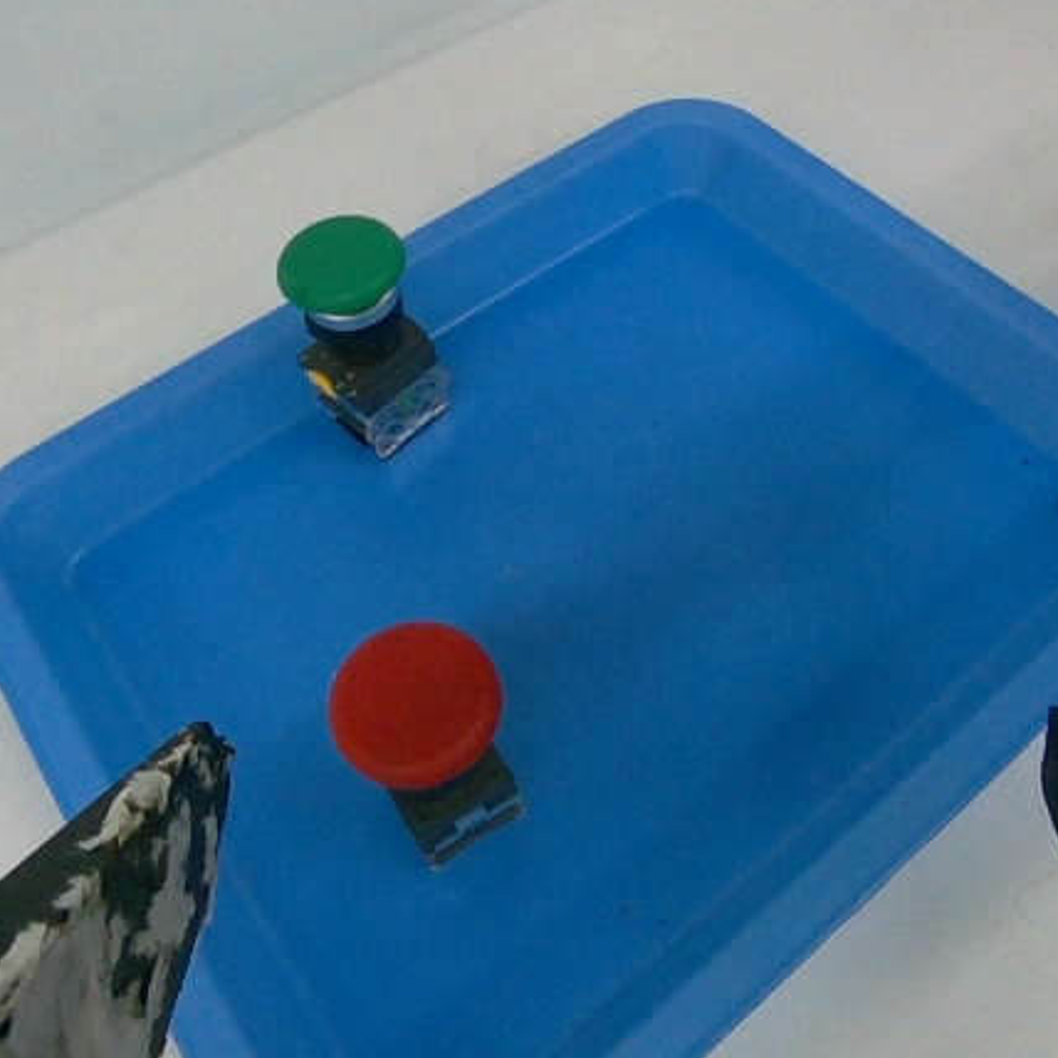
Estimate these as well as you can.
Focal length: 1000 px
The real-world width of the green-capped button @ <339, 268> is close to 3.6cm.
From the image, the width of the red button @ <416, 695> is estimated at 3.7cm.
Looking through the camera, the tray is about 33.1cm away.
